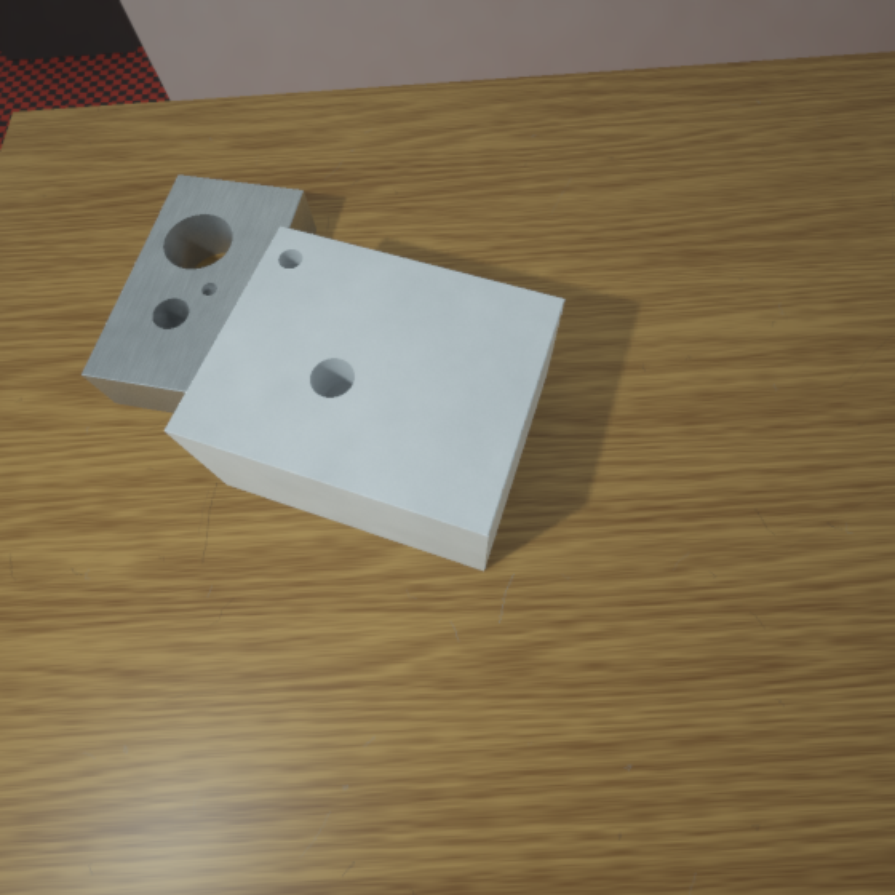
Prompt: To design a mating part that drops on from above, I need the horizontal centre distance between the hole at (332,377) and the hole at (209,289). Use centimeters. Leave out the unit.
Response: 10.5

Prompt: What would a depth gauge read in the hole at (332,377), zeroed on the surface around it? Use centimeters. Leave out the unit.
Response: 2.2

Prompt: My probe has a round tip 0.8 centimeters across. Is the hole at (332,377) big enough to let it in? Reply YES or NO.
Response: YES

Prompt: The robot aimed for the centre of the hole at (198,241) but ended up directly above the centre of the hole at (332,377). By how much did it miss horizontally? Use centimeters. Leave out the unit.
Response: 13.5

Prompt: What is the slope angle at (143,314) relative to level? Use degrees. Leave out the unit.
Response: 0

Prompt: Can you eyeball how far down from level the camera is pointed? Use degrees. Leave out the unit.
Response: 67

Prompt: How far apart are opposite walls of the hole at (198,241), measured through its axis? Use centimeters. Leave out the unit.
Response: 3.7

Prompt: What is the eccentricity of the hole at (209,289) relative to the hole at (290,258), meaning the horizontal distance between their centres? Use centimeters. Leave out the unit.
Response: 5.4

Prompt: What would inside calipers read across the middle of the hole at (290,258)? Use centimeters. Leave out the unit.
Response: 1.1

